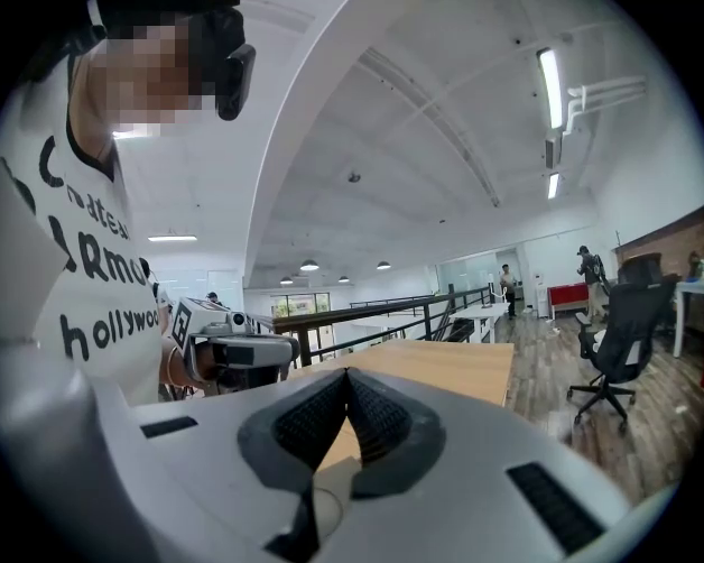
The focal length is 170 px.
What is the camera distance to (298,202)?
383.0 cm

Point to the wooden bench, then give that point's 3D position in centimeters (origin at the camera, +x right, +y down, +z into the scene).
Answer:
(462,361), at (48.9, 35.1, 62.9)

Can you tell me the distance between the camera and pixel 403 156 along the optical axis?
270.7 cm

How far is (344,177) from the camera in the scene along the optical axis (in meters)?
3.227

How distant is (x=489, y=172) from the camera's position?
8.931 feet

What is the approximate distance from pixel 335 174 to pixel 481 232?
4.713m

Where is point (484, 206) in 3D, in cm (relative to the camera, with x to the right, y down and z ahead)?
(415.6, -235.2, 429.6)

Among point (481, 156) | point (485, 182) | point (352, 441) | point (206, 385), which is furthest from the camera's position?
point (485, 182)

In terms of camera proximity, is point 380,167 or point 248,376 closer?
point 248,376

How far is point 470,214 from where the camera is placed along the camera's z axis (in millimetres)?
4709

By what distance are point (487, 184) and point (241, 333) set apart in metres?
5.090

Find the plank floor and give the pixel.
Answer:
(664,411)

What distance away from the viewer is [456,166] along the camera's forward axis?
2.855 meters

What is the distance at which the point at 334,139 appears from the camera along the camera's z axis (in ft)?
7.455

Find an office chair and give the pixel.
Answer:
[621,332]

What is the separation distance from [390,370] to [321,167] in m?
3.456

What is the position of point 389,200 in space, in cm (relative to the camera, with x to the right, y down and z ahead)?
(98.3, -212.7, 414.7)

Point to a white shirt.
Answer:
(101, 296)

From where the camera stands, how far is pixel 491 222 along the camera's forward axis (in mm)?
4271

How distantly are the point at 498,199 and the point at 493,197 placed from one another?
168 mm

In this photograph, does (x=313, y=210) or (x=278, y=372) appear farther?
(x=313, y=210)
